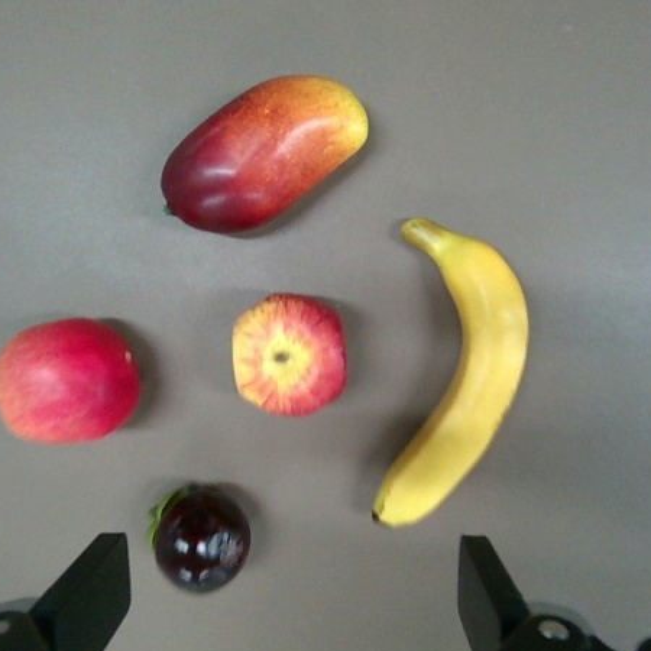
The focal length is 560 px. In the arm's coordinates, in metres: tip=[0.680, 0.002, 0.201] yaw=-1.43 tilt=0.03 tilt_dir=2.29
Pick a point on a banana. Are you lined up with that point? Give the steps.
Banana: pixel (454, 437)
Going straight down, the gripper lands at: (320, 415)
Gap right in the picture ≈ 0.080 m
Gap up in the picture ≈ -0.005 m
Picture right, in the arm's axes = (cos(yaw), sin(yaw)) = (cos(-1.43), sin(-1.43)) = (0.140, -0.990)
Picture up, in the arm's axes = (-sin(yaw), cos(yaw)) = (0.990, 0.140)
Move = gap right × picture right + gap up × picture up = 0.080 × (0.140, -0.990) + (-0.005) × (0.990, 0.140) = (0.006, -0.080) m
Target = tip + move = (0.680, 0.002) + (0.006, -0.080) = (0.686, -0.078) m
Distance to move = √(0.006² + (-0.080)²) = 0.080 m
Lined up (within 0.02 m)? 0.080 ≥ 0.02, so no
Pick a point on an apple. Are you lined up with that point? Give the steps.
Apple: pixel (287, 343)
Going straight down, the gripper lands at: (320, 415)
Gap right in the picture ≈ -0.015 m
Gap up in the picture ≈ 0.054 m
Picture right, in the arm's axes = (cos(yaw), sin(yaw)) = (cos(-1.43), sin(-1.43)) = (0.140, -0.990)
Picture up, in the arm's axes = (-sin(yaw), cos(yaw)) = (0.990, 0.140)
Move = gap right × picture right + gap up × picture up = -0.015 × (0.140, -0.990) + 0.054 × (0.990, 0.140) = (0.051, 0.022) m
Target = tip + move = (0.680, 0.002) + (0.051, 0.022) = (0.731, 0.024) m
Distance to move = √(0.051² + 0.022²) = 0.056 m
Lined up (within 0.02 m)? 0.056 ≥ 0.02, so no
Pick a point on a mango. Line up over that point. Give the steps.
Mango: pixel (258, 155)
Going straight down, the gripper lands at: (320, 415)
Gap right in the picture ≈ -0.028 m
Gap up in the picture ≈ 0.152 m
Picture right, in the arm's axes = (cos(yaw), sin(yaw)) = (cos(-1.43), sin(-1.43)) = (0.140, -0.990)
Picture up, in the arm's axes = (-sin(yaw), cos(yaw)) = (0.990, 0.140)
Move = gap right × picture right + gap up × picture up = -0.028 × (0.140, -0.990) + 0.152 × (0.990, 0.140) = (0.147, 0.049) m
Target = tip + move = (0.680, 0.002) + (0.147, 0.049) = (0.827, 0.051) m
Distance to move = √(0.147² + 0.049²) = 0.155 m
Lined up to begin with (within 0.02 m)? 0.155 ≥ 0.02, so no
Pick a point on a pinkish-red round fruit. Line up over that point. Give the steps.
Pinkish-red round fruit: pixel (65, 384)
Going straight down, the gripper lands at: (320, 415)
Gap right in the picture ≈ -0.134 m
Gap up in the picture ≈ 0.034 m
Picture right, in the arm's axes = (cos(yaw), sin(yaw)) = (cos(-1.43), sin(-1.43)) = (0.140, -0.990)
Picture up, in the arm's axes = (-sin(yaw), cos(yaw)) = (0.990, 0.140)
Move = gap right × picture right + gap up × picture up = -0.134 × (0.140, -0.990) + 0.034 × (0.990, 0.140) = (0.015, 0.137) m
Target = tip + move = (0.680, 0.002) + (0.015, 0.137) = (0.695, 0.139) m
Distance to move = √(0.015² + 0.137²) = 0.138 m
Lined up to begin with (within 0.02 m)? 0.138 ≥ 0.02, so no
